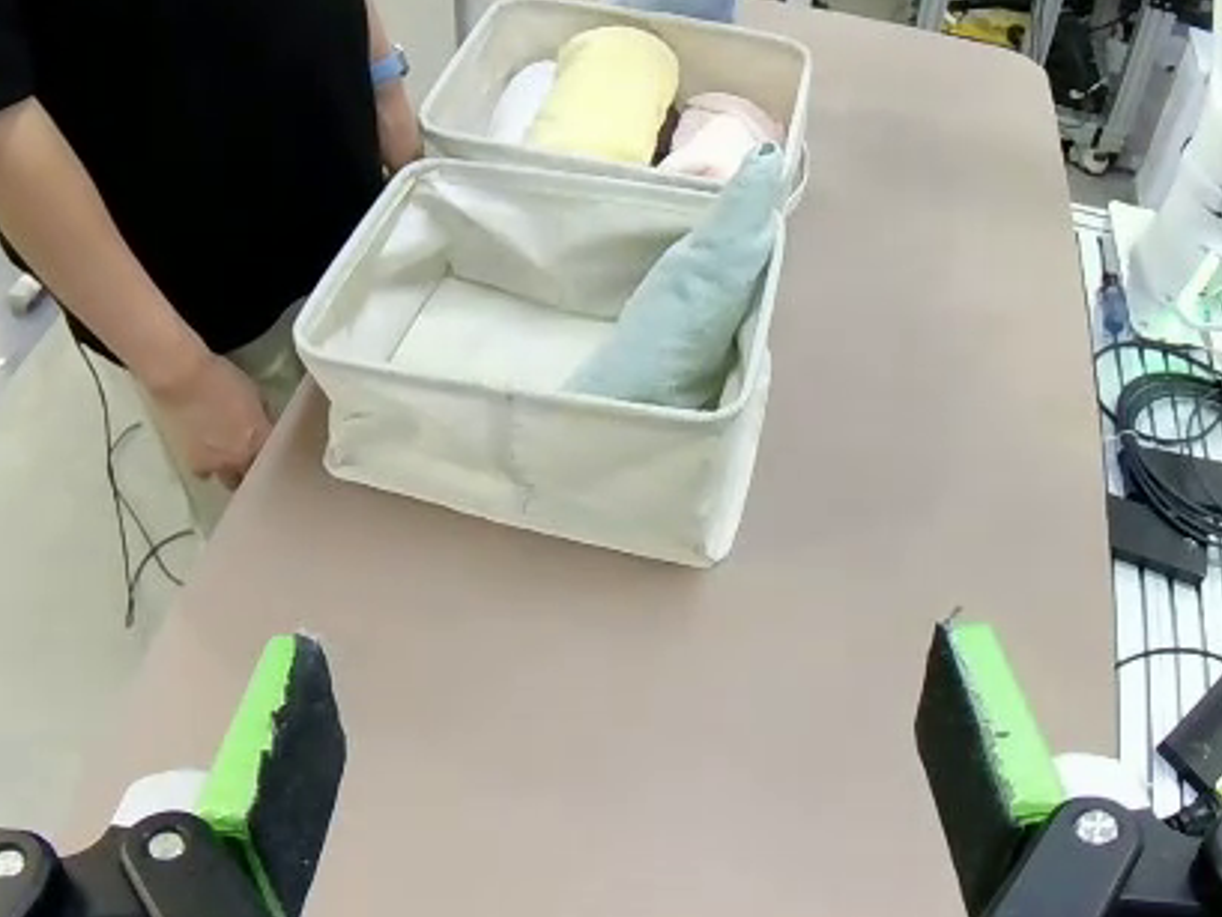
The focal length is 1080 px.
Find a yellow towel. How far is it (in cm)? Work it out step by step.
Location: (616, 82)
Edges: (556, 77), (663, 115)
Size in pixels = √((663 - 556)² + (115 - 77)²) = 114 px
Real size ≈ 9.3 cm
Distance from the camera = focal length × real size / size in pixels = 1080 × 9.3 / 114 = 88.1 cm
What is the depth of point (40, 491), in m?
1.765
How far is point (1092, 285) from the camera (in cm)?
111.0
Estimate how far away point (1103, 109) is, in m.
2.548
